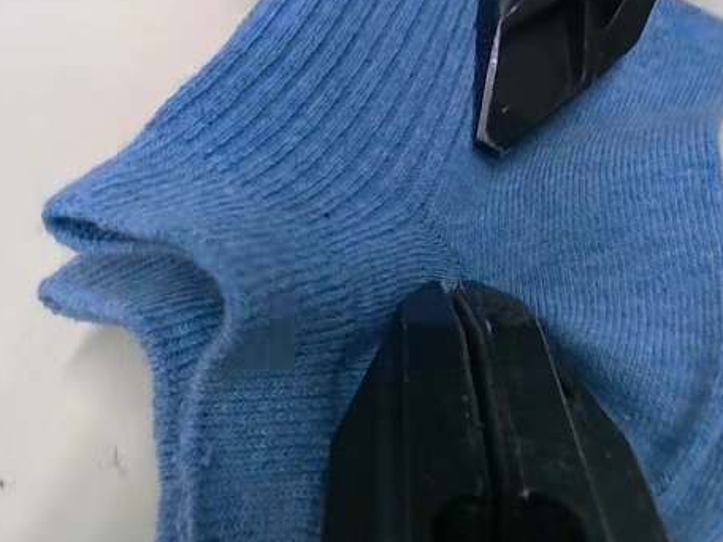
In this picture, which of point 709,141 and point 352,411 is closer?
point 352,411

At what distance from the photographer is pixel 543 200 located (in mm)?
107

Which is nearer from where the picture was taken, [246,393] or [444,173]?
[246,393]

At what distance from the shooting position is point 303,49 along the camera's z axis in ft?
0.339

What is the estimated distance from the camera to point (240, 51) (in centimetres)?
10.1

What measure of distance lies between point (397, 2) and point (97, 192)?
5.9 cm

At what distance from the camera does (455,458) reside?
0.060 meters

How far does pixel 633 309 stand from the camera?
0.301 ft

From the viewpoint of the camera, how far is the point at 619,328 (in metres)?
0.090

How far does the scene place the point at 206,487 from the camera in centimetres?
7.8

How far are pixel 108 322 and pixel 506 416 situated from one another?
53mm

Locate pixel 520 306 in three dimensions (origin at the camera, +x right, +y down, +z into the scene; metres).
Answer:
(0.021, 0.005, 0.084)

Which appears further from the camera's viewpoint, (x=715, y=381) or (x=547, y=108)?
(x=547, y=108)

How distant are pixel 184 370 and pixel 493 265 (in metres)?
0.051

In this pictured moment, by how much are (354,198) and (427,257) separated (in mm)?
15

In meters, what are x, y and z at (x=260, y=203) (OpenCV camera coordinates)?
(-0.015, -0.010, 0.095)

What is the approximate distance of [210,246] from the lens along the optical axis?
79mm

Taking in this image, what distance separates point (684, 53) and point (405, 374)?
0.093 metres

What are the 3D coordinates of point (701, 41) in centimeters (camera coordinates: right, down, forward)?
(6.8, -4.6, 12.0)

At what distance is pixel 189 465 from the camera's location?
7.7cm

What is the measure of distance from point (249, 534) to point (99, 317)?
34 mm
